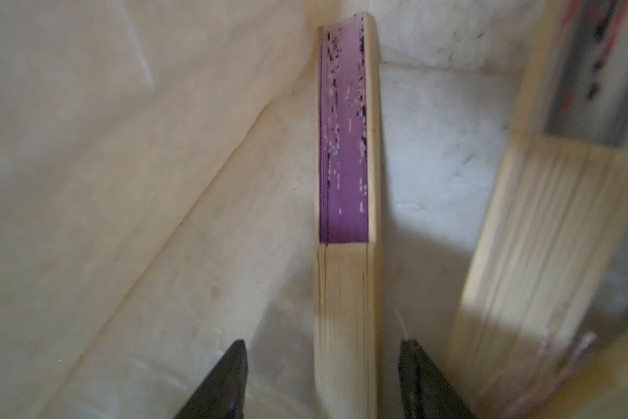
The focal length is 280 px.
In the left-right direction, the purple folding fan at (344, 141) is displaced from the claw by 0.005 meters to the right.
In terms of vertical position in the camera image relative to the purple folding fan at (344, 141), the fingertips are further down.
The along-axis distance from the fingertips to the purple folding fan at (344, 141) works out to 0.064 meters.
